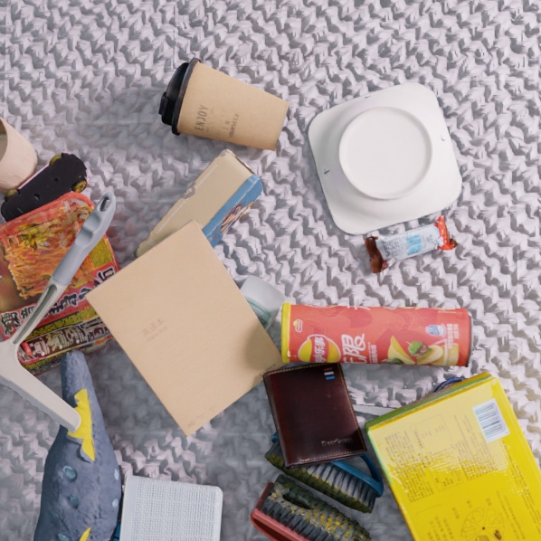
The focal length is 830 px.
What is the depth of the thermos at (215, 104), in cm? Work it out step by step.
Edges: (165, 89), (277, 141)
Real span across the line of sight ≈ 14.8 cm
Span in pixels = √((277 − 165)² + (141 − 89)²) = 123 px
Depth = focal length × real span / span in pixels = 830 × 14.8 / 123 = 99.9 cm
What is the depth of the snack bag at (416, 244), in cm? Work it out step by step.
Edges: (368, 255), (448, 230)
Real span across the line of sight ≈ 9.9 cm
Span in pixels = √((448 − 368)² + (255 − 230)²) = 84 px
Depth = focal length × real span / span in pixels = 830 × 9.9 / 84 = 97.8 cm
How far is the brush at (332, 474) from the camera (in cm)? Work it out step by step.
Edges: (272, 438), (382, 493)
Real span across the line of sight ≈ 14.5 cm
Span in pixels = √((382 − 272)² + (493 − 438)²) = 123 px
Depth = focal length × real span / span in pixels = 830 × 14.5 / 123 = 97.8 cm
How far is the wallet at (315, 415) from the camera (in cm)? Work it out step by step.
Edges: (302, 365), (327, 462)
Real span across the line of sight ≈ 11.6 cm
Span in pixels = √((327 − 302)² + (462 − 365)²) = 100 px
Depth = focal length × real span / span in pixels = 830 × 11.6 / 100 = 96.3 cm
